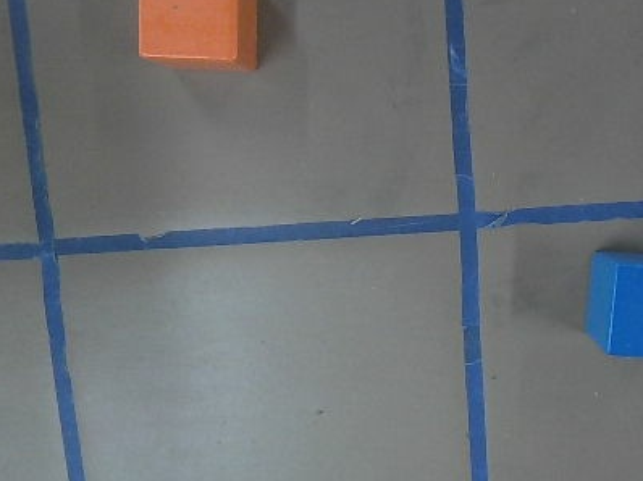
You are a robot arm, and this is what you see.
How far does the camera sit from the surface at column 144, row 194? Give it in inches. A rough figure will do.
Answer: About 18 in.
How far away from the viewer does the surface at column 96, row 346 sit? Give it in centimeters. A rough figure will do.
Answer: Around 46 cm.
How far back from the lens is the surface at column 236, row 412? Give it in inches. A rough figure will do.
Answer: Estimated at 18 in.
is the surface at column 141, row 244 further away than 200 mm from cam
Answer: Yes.
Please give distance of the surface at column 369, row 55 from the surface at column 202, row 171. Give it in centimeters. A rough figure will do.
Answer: Looks like 12 cm.
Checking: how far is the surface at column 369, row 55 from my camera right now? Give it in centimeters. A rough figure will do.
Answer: Maybe 42 cm.
